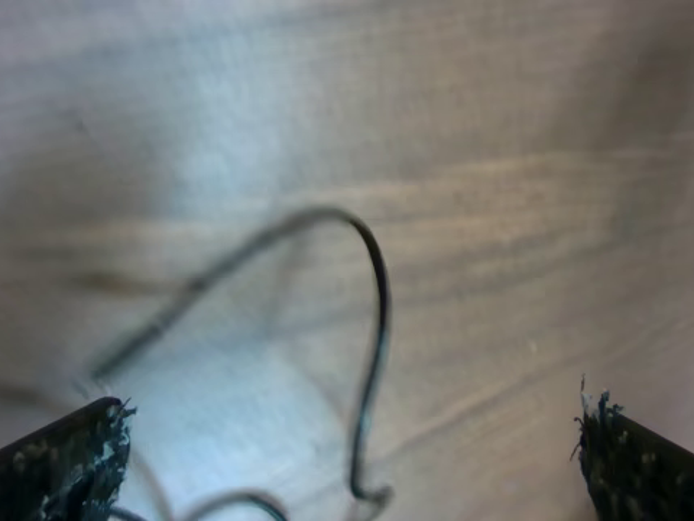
Input: Does the point at [636, 225] lie beyond 20 centimetres of the camera? Yes or no?
Output: Yes.
Input: am i right that the point at [498, 248] is further from camera than the point at [156, 171]
Yes or no?
Output: Yes.
Input: Range to the point at [188, 426]? Answer in centimetres.
Output: The point at [188, 426] sits about 26.5 centimetres away.
